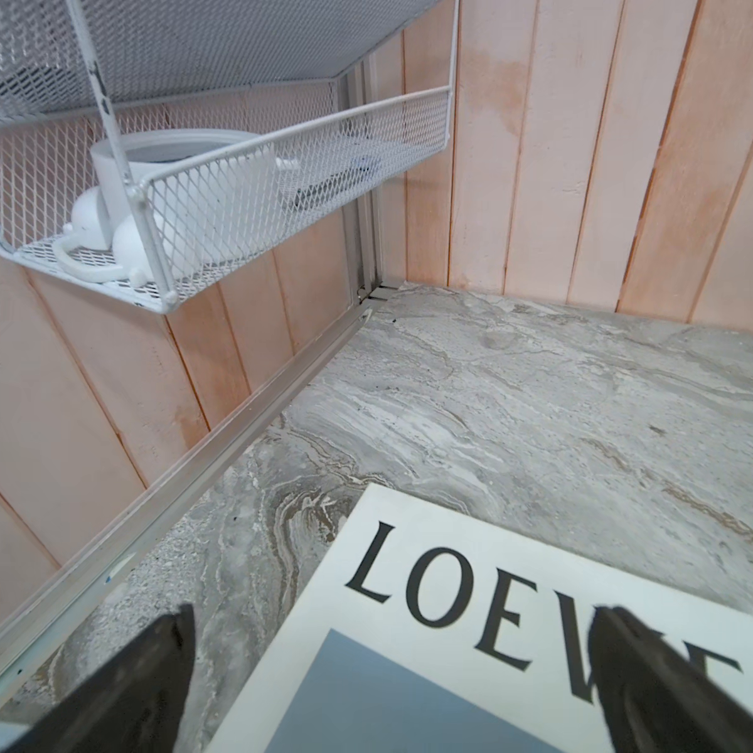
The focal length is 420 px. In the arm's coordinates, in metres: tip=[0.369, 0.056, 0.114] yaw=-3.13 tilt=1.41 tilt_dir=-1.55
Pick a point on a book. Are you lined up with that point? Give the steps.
Book: at (518, 586)
Going straight down, the gripper lands at: (402, 729)
Error right in the picture ~ 0.046 m
Error up in the picture ~ 0.042 m
Picture right, in the arm's axes = (cos(yaw), sin(yaw)) = (cos(-3.13), sin(-3.13)) = (-1.000, -0.012)
Picture up, in the arm's axes = (-sin(yaw), cos(yaw)) = (0.012, -1.000)
Move = error right * picture right + error up * picture up = 0.046 * (-1.000, -0.012) + 0.042 * (0.012, -1.000) = (-0.045, -0.043) m
Goal = tip + move = (0.369, 0.056) + (-0.045, -0.043) = (0.324, 0.013) m
Length of the move = sqrt((-0.045)**2 + (-0.043)**2) = 0.062 m
Lined up (within 0.02 m)? 0.062 >= 0.02, so no
